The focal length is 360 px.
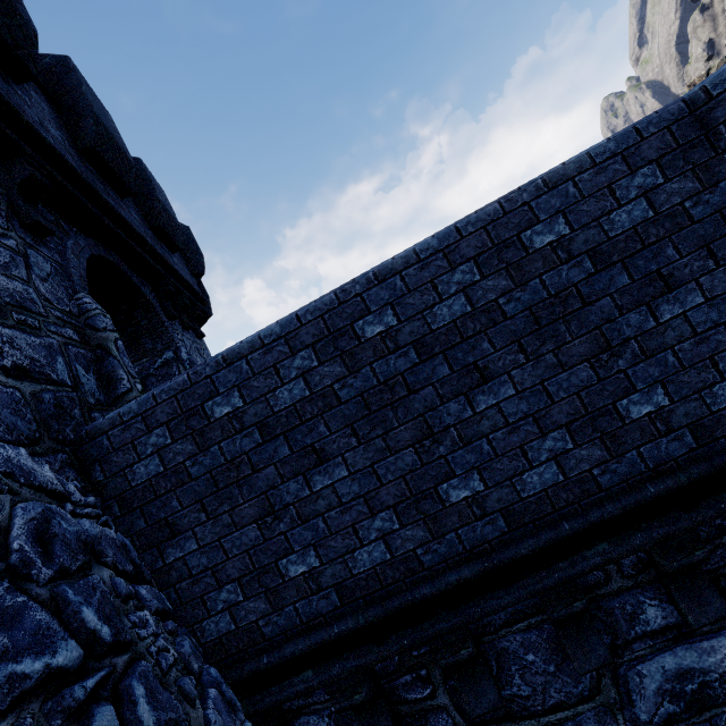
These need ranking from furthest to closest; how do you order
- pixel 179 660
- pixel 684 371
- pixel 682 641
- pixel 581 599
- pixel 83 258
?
pixel 83 258 > pixel 682 641 > pixel 581 599 > pixel 684 371 > pixel 179 660

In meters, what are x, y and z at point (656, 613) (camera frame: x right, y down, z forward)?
(2.56, 2.18, 3.16)

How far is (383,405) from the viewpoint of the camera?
9.89 feet

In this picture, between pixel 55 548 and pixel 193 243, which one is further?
pixel 193 243

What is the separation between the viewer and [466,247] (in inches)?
116

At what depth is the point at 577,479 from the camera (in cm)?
281

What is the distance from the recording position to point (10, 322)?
3.31 metres

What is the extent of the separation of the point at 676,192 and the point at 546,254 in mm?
1039

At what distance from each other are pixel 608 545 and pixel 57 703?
11.5 feet

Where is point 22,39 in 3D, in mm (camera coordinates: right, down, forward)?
(-4314, -4098, 4594)

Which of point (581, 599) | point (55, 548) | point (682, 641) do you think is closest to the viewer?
point (55, 548)

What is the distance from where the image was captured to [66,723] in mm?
1518

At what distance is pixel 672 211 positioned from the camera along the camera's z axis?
2.76m

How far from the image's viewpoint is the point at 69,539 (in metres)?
2.12

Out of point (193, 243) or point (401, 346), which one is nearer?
point (401, 346)

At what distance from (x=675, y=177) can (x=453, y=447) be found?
8.77ft

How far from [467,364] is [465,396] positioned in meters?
0.26

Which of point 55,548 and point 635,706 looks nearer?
point 55,548

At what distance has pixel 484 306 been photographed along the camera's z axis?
2.93 metres

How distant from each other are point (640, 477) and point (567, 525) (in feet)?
2.17

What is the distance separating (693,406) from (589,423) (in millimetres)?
743

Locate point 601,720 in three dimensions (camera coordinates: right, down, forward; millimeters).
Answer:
(2106, 3156, 3201)

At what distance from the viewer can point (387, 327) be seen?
9.93 feet
